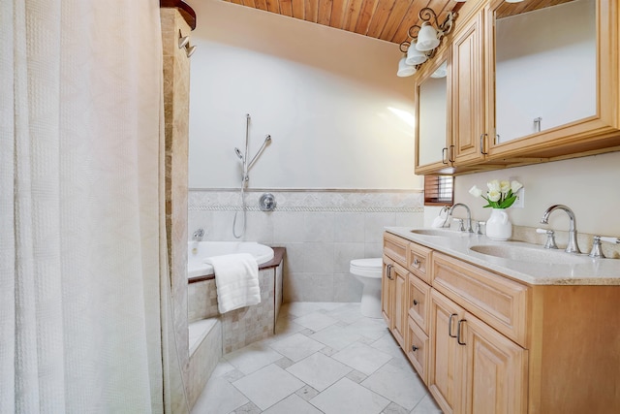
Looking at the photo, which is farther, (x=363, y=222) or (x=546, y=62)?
(x=363, y=222)

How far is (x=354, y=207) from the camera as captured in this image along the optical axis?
279 centimetres

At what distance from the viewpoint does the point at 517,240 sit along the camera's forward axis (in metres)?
1.57

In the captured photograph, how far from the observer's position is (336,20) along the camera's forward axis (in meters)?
2.65

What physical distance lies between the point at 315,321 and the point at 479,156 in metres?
1.78

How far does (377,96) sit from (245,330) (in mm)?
2505

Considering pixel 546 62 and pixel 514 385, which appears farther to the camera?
pixel 546 62

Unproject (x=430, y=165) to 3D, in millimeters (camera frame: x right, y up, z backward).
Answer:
(930, 321, -2061)

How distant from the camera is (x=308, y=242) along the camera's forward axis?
278 cm

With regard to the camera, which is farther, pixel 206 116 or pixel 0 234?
pixel 206 116

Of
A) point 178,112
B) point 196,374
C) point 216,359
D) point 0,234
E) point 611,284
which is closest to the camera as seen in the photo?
point 0,234

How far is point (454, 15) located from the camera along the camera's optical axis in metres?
1.70

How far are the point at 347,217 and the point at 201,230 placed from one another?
1511mm

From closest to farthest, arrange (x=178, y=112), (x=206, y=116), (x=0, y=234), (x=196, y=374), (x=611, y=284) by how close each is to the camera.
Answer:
(x=0, y=234) → (x=611, y=284) → (x=178, y=112) → (x=196, y=374) → (x=206, y=116)

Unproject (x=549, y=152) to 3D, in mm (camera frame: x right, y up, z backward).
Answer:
(1130, 256, -1259)

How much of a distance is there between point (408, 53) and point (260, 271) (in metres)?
2.00

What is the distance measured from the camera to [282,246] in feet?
9.09

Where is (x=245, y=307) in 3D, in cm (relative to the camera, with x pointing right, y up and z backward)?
(-46, -71, -189)

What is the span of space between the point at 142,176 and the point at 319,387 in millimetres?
1421

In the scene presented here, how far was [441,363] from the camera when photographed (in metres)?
1.28

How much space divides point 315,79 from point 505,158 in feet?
6.49

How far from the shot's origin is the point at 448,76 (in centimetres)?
181

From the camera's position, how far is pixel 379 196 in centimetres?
279
